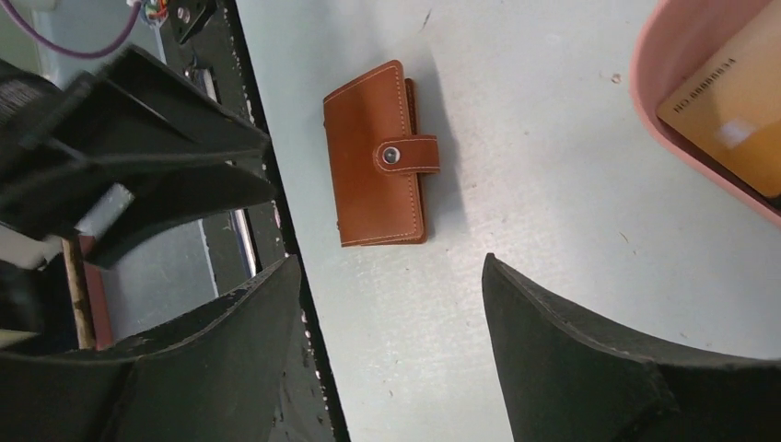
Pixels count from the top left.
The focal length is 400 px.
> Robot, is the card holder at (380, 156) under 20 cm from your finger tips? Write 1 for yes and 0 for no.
1
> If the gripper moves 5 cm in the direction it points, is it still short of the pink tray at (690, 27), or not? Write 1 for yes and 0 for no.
1
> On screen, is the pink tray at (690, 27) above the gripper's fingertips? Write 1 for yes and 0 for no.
1.
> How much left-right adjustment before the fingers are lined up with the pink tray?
Right by 11.4 cm.
